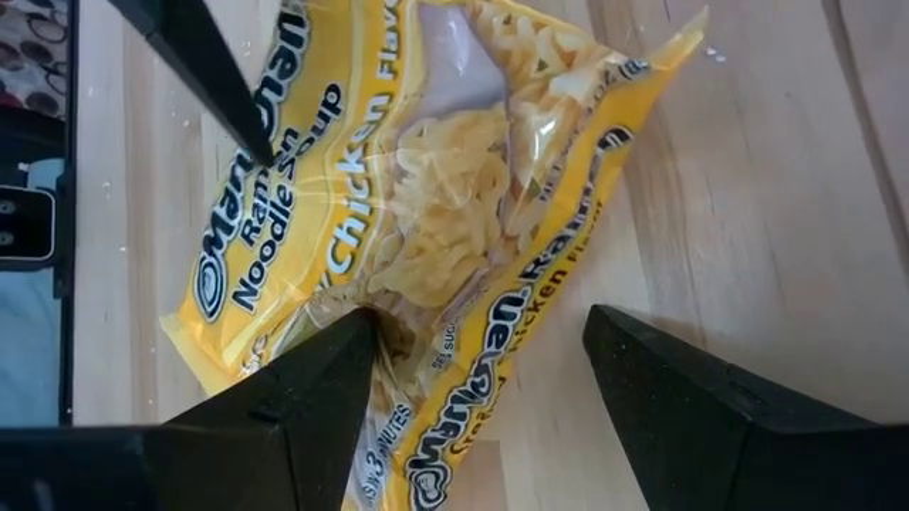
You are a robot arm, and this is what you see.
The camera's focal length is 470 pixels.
the packet at (x=500, y=97) camera distance: 9.9 cm.
in-hand camera vertical offset from the tool axis to the packet at (x=500, y=97): Up by 5.2 cm.
